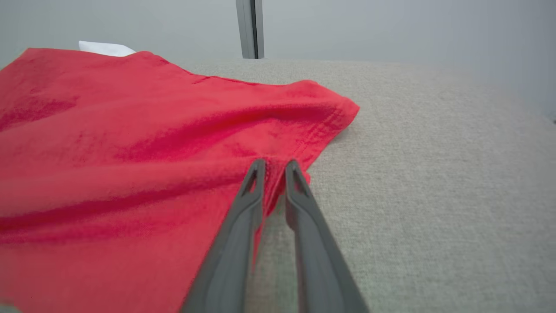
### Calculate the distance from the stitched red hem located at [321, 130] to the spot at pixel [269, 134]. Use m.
0.043 meters.

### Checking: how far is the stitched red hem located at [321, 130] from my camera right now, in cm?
17.5 centimeters.

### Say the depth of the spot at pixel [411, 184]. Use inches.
6.1 inches.

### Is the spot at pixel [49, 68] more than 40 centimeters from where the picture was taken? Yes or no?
No.

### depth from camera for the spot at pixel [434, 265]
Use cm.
11.9 centimeters.

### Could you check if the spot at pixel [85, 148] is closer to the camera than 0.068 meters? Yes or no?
No.

